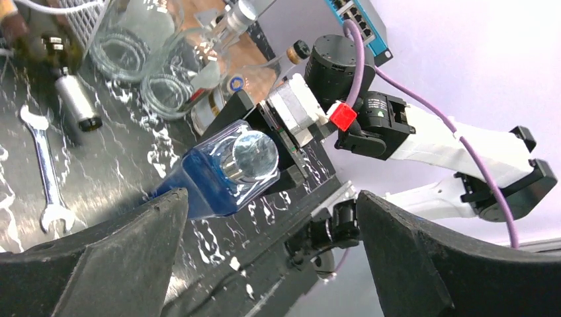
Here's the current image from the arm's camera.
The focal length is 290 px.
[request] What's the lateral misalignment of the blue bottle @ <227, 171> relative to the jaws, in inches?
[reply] 1.2 inches left
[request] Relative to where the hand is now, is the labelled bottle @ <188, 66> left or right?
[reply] left
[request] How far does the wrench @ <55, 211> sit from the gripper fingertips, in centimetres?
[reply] 33.2 centimetres
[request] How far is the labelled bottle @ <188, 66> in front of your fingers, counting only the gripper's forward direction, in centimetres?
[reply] 30.6 centimetres
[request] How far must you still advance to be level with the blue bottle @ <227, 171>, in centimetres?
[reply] 4.2 centimetres
